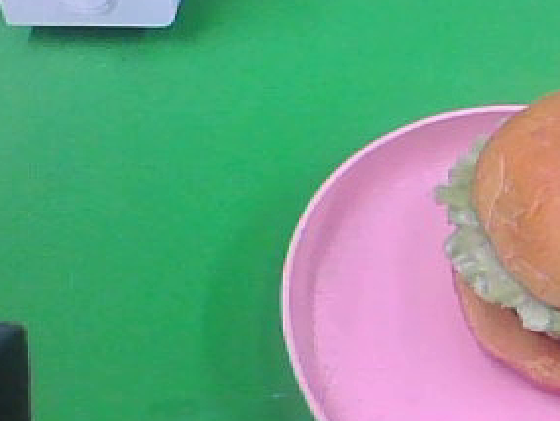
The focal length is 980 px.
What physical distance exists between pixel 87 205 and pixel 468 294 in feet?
0.654

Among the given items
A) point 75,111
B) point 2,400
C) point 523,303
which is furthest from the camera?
point 75,111

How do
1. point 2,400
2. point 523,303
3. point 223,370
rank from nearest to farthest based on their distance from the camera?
point 2,400, point 523,303, point 223,370

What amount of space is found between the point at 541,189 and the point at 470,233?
0.037 m

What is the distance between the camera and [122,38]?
538mm

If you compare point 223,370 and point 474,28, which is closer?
point 223,370

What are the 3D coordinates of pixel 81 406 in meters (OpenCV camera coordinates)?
(-0.079, 0.078, 0.407)

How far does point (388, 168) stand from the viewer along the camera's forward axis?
0.411m

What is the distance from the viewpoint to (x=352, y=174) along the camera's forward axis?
0.403 metres

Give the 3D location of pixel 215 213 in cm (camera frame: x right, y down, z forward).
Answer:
(-3.0, 0.1, 45.8)

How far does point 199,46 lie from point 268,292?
166 mm

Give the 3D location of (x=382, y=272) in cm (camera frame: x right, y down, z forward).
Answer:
(4.2, 2.5, 40.2)

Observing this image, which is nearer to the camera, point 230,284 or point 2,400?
point 2,400

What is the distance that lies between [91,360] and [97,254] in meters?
0.055

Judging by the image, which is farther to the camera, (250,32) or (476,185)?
(250,32)

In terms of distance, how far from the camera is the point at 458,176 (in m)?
0.356

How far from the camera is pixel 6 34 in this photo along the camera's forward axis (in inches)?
21.53

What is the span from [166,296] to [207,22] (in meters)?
0.178

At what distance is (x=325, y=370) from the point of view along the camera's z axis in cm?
37.5

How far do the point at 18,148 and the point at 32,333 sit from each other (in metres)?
0.114

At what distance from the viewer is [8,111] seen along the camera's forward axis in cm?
51.5

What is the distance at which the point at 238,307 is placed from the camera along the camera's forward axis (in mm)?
427

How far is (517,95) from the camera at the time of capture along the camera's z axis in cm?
48.0
